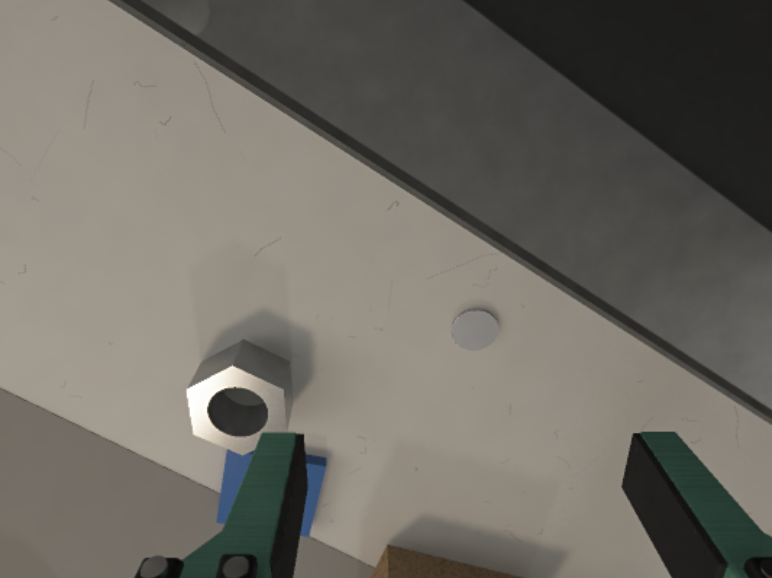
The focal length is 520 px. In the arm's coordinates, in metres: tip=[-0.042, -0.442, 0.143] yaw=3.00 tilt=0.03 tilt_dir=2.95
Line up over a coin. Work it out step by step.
Coin: pixel (474, 329)
Going straight down, the gripper lands at: (427, 304)
Error right in the picture ≈ 0.020 m
Error up in the picture ≈ -0.011 m
Picture right, in the arm's axes = (cos(yaw), sin(yaw)) = (cos(3.00), sin(3.00)) = (-0.990, 0.141)
Picture up, in the arm's axes = (-sin(yaw), cos(yaw)) = (-0.141, -0.990)
Move = error right × picture right + error up × picture up = 0.020 × (-0.990, 0.141) + (-0.011) × (-0.141, -0.990) = (-0.018, 0.014) m
Target = tip + move = (-0.042, -0.442) + (-0.018, 0.014) = (-0.060, -0.428) m
Length of the move = √((-0.018)² + 0.014²) = 0.023 m
Lined up to begin with (within 0.02 m)? 0.023 ≥ 0.02, so no
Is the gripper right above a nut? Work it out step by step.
Nut: pixel (231, 415)
Going straight down, the gripper lands at: (427, 304)
Error right in the picture ≈ -0.084 m
Error up in the picture ≈ -0.047 m
Picture right, in the arm's axes = (cos(yaw), sin(yaw)) = (cos(3.00), sin(3.00)) = (-0.990, 0.141)
Picture up, in the arm's axes = (-sin(yaw), cos(yaw)) = (-0.141, -0.990)
Move = error right × picture right + error up × picture up = -0.084 × (-0.990, 0.141) + (-0.047) × (-0.141, -0.990) = (0.090, 0.035) m
Target = tip + move = (-0.042, -0.442) + (0.090, 0.035) = (0.048, -0.407) m
Length of the move = √(0.090² + 0.035²) = 0.097 m
Lined up (within 0.02 m)? 0.097 ≥ 0.02, so no
